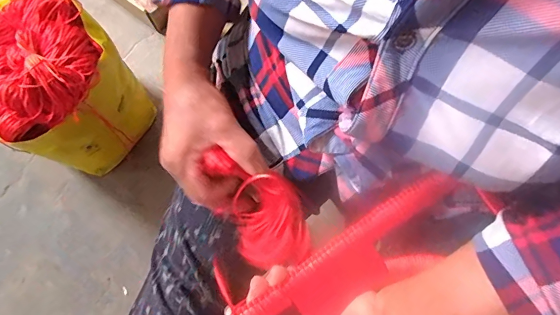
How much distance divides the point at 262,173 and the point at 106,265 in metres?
0.544

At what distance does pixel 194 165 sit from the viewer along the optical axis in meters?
0.351

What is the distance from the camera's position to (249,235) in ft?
1.302

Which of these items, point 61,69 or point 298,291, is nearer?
point 298,291

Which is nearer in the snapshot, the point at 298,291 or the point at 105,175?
the point at 298,291

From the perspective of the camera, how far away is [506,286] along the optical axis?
0.938 feet

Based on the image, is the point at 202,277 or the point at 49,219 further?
the point at 49,219

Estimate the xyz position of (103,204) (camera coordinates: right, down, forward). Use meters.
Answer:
(-0.352, 0.094, 0.755)

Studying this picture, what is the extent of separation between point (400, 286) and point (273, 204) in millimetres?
127

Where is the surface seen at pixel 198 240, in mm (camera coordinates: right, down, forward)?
(-96, 97, 455)

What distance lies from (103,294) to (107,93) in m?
0.395

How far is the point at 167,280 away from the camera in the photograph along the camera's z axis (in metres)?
0.486

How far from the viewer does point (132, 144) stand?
772mm

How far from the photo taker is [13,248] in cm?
73.7

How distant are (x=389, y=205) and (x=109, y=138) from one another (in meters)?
0.519

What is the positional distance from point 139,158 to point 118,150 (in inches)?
2.24

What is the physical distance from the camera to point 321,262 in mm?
331

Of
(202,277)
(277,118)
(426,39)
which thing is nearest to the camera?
(426,39)

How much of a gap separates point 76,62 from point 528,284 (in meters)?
0.578

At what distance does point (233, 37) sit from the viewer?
0.443 m

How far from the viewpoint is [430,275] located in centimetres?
32.5

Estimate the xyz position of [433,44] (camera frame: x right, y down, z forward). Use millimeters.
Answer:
(91, -68, 248)

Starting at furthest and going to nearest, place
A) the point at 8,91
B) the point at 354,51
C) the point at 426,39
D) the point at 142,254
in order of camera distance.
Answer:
the point at 142,254 → the point at 8,91 → the point at 354,51 → the point at 426,39
